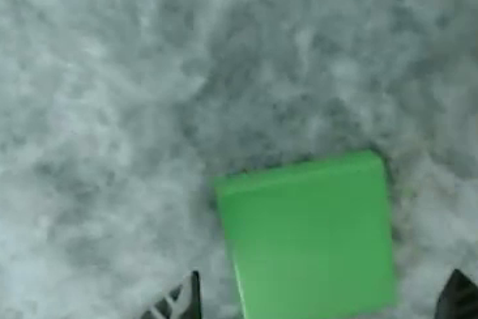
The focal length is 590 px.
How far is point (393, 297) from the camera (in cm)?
13.3
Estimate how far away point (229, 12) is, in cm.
11.8
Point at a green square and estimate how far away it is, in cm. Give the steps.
Pixel: (306, 225)
Edge pixels: (232, 257), (390, 227)
Size in pixels = √((390 - 232)² + (257 - 227)²) = 161 px
Real size ≈ 3.5 cm
Depth = focal length · real size / size in pixels = 590 · 3.5 / 161 = 12.8 cm
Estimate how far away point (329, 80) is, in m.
0.12
